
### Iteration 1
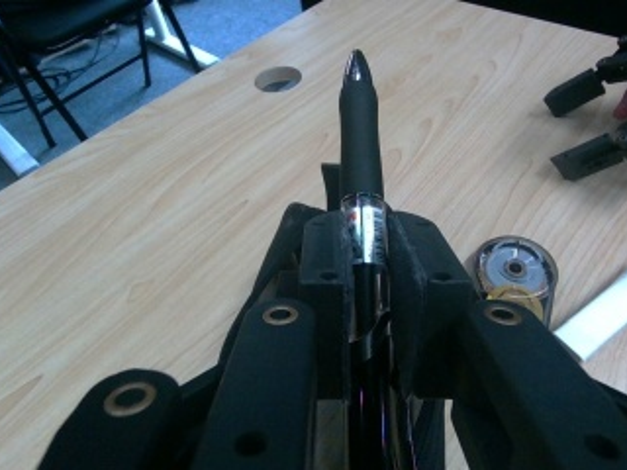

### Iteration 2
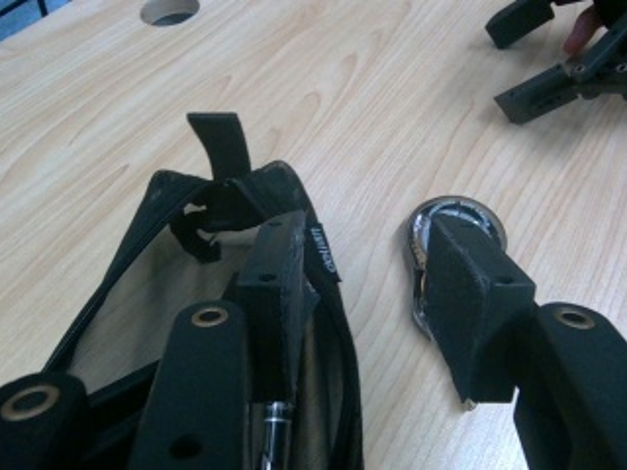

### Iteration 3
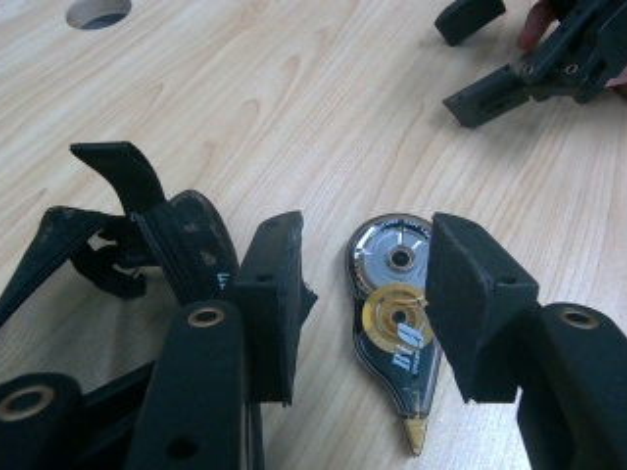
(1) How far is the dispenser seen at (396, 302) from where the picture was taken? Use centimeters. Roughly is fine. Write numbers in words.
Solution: Eighteen centimetres
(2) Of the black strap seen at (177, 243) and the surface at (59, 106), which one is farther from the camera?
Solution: The surface at (59, 106)
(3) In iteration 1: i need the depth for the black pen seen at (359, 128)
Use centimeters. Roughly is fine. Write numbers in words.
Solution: Fourteen centimetres
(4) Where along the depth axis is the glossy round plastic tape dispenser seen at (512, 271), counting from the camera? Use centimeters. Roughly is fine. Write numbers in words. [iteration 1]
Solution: Twenty-five centimetres
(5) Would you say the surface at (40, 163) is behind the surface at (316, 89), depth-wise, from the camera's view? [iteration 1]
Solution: Yes
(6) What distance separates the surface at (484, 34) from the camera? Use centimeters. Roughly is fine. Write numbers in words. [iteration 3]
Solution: Thirty centimetres
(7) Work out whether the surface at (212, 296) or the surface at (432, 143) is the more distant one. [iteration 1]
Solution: The surface at (432, 143)
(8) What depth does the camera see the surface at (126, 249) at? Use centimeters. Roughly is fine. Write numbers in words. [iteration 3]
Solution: Eighteen centimetres
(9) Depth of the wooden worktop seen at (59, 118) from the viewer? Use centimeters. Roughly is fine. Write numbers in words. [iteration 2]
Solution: Twenty-nine centimetres
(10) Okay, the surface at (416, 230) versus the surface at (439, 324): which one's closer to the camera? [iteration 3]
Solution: The surface at (439, 324)
